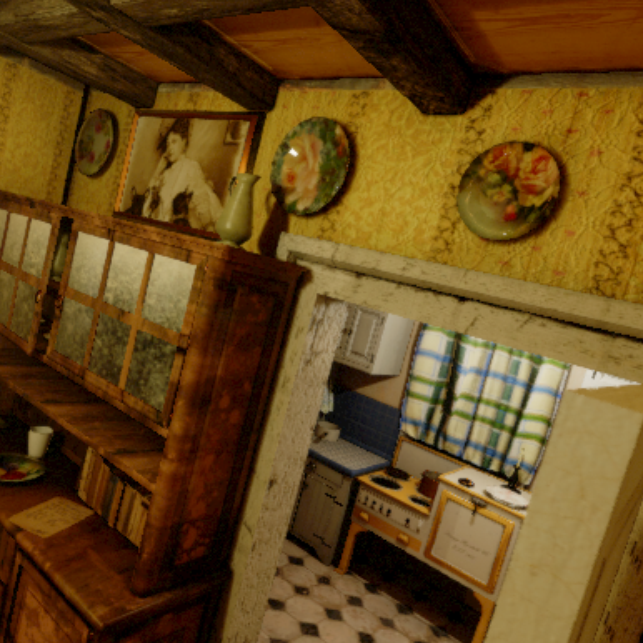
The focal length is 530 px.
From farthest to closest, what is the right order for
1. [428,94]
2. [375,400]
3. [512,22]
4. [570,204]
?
[375,400], [428,94], [570,204], [512,22]

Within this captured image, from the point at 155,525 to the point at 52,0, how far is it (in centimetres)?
182

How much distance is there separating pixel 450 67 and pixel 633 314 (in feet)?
2.86

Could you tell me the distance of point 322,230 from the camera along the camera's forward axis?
6.72 feet

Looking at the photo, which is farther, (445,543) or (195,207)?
(445,543)

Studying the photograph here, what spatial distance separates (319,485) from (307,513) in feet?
0.88

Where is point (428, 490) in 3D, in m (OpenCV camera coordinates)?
(0.82, 1.30, 4.10)

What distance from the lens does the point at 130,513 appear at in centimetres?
212

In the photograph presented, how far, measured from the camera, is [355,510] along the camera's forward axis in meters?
4.10

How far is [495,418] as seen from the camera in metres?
4.12

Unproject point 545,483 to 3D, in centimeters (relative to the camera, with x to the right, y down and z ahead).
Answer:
(23, 17, 56)

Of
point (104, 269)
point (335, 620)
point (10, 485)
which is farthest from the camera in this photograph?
point (335, 620)

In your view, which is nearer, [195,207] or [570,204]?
[570,204]

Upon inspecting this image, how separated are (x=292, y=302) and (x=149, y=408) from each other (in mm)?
659

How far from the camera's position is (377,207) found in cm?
192

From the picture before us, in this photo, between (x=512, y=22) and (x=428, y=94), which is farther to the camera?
(x=428, y=94)

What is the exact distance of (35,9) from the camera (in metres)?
1.87

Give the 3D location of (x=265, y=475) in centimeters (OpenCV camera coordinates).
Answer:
(-22, 60, 206)

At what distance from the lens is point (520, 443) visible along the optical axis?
3.97m

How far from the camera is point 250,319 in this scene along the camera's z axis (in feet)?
6.15

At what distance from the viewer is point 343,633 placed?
3.41 metres

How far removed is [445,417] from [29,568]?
317 cm

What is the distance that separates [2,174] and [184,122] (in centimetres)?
109
